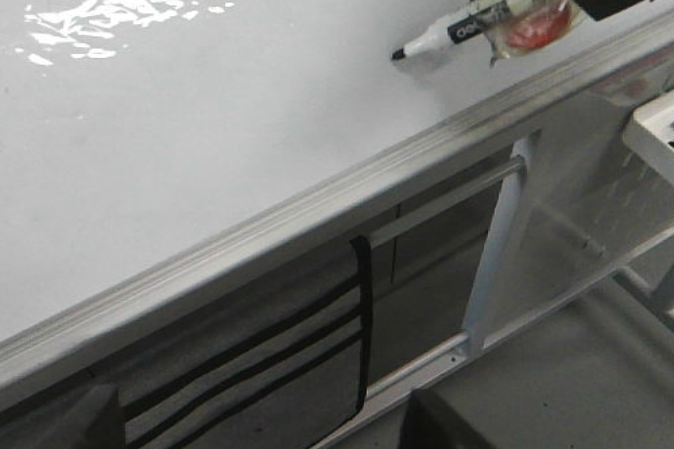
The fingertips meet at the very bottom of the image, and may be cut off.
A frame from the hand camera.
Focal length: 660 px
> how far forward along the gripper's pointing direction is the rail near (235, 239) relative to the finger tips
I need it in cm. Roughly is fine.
20 centimeters
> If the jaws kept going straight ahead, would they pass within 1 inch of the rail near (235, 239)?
no
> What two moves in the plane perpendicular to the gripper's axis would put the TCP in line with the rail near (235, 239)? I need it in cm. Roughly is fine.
1 centimeter to the left, then 4 centimeters down
